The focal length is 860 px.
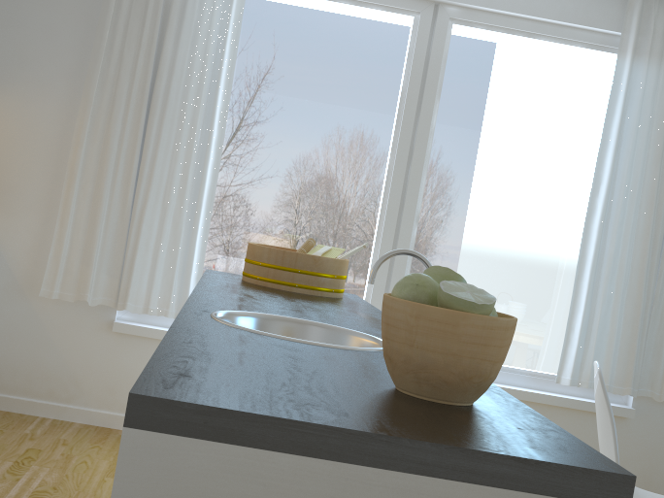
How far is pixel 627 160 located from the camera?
451 centimetres

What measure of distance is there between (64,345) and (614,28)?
3280 mm

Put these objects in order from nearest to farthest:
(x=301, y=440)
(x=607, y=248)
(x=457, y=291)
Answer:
(x=301, y=440) → (x=457, y=291) → (x=607, y=248)

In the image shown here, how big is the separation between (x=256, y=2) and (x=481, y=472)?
380cm

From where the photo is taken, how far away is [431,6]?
14.8ft

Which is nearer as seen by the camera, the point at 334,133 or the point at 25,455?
the point at 25,455

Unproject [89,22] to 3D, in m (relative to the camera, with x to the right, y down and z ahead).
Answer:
(-1.23, -1.15, 4.27)

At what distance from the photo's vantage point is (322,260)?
118 inches

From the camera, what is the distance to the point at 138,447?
977 millimetres

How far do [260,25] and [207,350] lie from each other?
336 centimetres

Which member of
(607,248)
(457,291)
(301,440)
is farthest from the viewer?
(607,248)

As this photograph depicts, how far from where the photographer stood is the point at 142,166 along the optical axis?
4.22 metres

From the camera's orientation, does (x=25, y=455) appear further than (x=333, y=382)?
Yes

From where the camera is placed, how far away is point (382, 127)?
455 cm

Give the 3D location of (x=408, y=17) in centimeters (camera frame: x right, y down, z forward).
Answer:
(40, -122, 454)

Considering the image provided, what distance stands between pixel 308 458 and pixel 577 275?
3.79 metres

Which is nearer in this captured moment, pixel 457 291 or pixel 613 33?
pixel 457 291

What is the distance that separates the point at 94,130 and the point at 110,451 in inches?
61.8

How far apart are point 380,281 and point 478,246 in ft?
1.83

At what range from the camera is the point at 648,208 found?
14.8ft

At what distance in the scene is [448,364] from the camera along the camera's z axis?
4.12 feet

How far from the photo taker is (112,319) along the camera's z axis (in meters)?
4.33

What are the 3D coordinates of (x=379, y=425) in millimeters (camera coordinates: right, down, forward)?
(56, 213, 1052)
